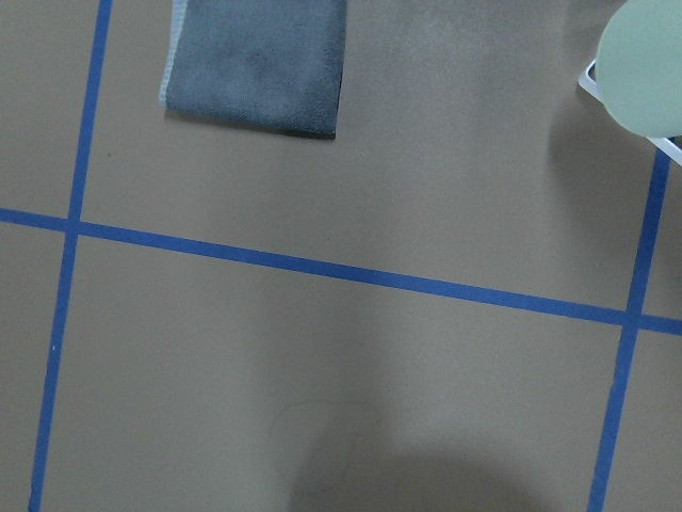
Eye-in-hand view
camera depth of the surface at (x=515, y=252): 331 mm
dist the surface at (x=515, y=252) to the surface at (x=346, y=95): 157 mm
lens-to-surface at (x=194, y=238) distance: 356 mm
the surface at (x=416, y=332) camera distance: 341 mm
